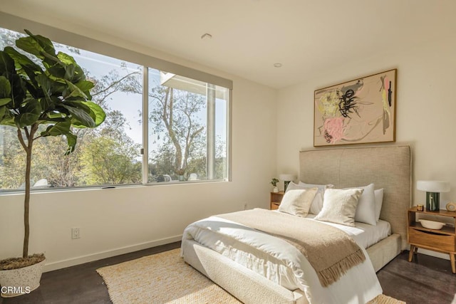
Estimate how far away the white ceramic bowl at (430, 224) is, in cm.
250.6
